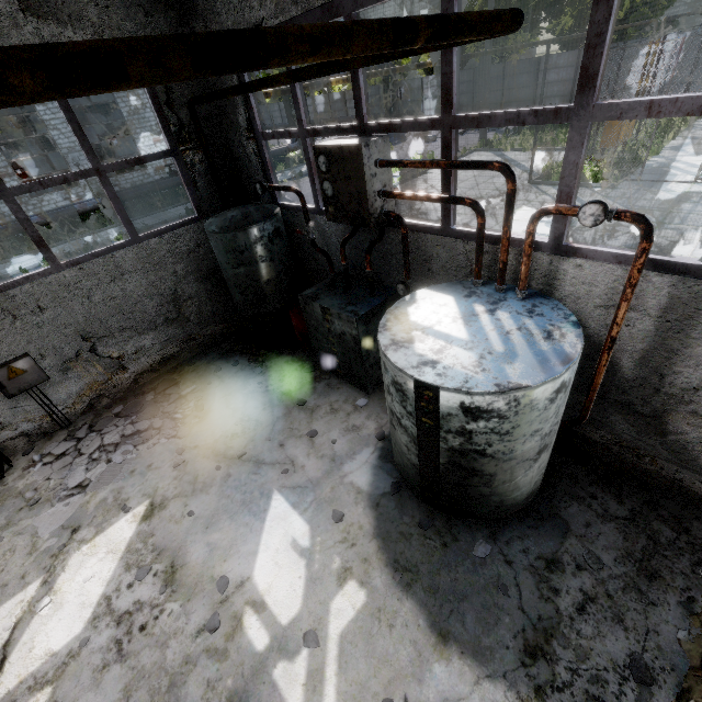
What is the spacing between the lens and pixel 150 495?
5.20 m

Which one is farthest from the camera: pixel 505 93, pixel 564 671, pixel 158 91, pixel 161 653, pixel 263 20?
pixel 505 93

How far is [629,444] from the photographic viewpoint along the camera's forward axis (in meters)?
4.17

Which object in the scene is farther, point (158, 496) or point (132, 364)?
point (132, 364)

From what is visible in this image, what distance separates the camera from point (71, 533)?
4898mm

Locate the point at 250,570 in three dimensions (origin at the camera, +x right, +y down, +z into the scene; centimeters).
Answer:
(-119, 260, 414)

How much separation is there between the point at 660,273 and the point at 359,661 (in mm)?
4522

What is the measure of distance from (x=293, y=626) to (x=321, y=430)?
258 centimetres

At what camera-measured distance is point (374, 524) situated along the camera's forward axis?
435 centimetres

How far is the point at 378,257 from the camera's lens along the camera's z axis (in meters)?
5.59

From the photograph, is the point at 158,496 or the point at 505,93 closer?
the point at 158,496

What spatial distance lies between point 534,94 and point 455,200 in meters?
35.6

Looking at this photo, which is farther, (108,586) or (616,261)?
(108,586)

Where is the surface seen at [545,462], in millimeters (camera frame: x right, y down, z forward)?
(2184, 1249, 3938)

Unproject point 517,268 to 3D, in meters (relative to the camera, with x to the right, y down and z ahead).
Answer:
(1.91, -0.95, 4.03)

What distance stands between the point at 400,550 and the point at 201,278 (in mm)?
6435

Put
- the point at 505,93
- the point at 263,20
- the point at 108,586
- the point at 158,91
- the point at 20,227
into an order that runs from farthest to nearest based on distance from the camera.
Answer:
the point at 505,93, the point at 20,227, the point at 158,91, the point at 263,20, the point at 108,586

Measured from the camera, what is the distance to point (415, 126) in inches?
160

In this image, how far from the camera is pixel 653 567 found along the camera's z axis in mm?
3570

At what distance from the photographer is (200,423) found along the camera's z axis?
6.23 m

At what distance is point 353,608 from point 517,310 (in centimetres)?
359

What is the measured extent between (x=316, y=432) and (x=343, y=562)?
199cm

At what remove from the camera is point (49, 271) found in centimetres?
582
